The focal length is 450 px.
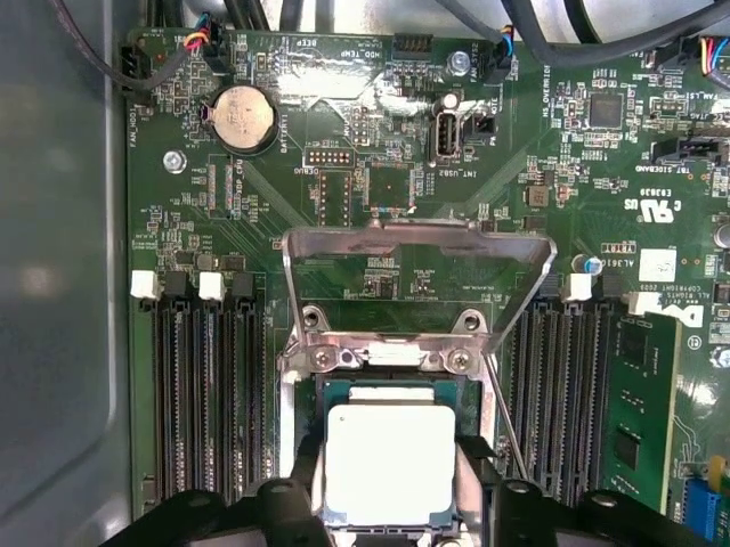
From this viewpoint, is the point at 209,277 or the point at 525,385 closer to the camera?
the point at 209,277

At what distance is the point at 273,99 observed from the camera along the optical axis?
0.501ft

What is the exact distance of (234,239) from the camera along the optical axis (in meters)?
0.156

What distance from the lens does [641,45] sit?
0.146 metres

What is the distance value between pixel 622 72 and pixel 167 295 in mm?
171

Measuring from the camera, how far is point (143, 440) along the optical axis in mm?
159

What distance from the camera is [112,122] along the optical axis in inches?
5.79

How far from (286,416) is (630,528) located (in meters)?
0.106

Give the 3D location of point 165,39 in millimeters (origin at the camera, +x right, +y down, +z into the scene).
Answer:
(-66, -81, 150)

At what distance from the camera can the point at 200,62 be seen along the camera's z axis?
151 millimetres

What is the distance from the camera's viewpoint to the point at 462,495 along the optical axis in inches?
5.61

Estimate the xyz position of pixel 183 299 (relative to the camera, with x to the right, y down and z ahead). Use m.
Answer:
(-0.057, 0.006, 0.144)

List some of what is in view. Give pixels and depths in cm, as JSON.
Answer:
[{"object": "coin battery", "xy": [246, 119], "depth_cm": 14.8}, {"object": "green motherboard", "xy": [376, 212], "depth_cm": 15.7}, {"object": "cpu", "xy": [390, 460], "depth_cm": 15.2}]

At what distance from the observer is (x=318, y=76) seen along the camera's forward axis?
153mm

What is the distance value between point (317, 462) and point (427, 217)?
8.7 cm

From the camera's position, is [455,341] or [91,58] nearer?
[91,58]

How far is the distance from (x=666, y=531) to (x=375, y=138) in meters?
0.132
